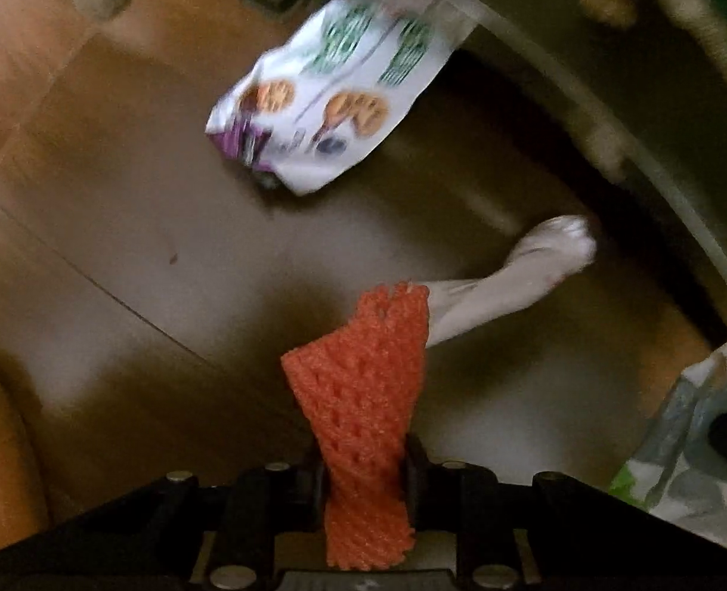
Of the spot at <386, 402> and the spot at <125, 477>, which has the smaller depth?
The spot at <386, 402>
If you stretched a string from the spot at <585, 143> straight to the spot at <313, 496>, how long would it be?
Around 25.3 centimetres
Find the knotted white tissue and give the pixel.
<513, 281>
